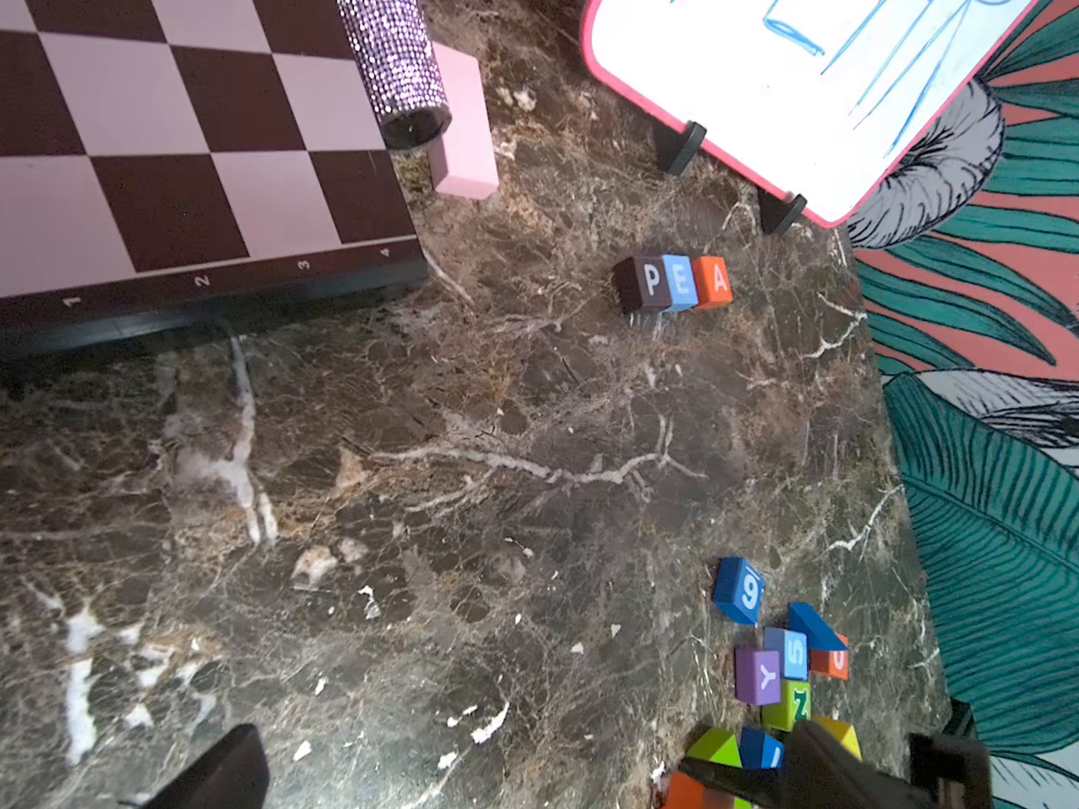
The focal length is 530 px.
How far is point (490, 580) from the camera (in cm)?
23.9
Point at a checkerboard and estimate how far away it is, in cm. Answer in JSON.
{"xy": [108, 157], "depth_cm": 14.8}
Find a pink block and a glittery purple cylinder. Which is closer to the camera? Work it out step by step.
Pink block: at (463, 166), depth ≈ 24.2 cm
Glittery purple cylinder: at (395, 59), depth ≈ 20.5 cm
Compare the depths: 20.5 < 24.2
Closer: glittery purple cylinder
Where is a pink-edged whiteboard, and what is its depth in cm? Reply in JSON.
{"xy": [813, 81], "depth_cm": 35.8}
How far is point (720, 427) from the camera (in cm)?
36.8
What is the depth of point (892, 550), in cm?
52.2
